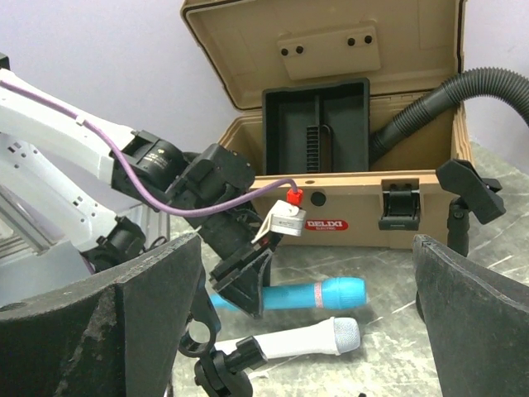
Question: If the arm must stay on the far side of the blue microphone from the black knob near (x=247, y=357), which side of the blue microphone should it be on, left or right?
Answer: right

Question: Suppose the blue microphone is moved to where the black knob now sits. Which way does it go in the image, right or left?
Answer: left

Question: Someone says the black knob is nearer to the camera than the blue microphone. Are they right?
Answer: yes

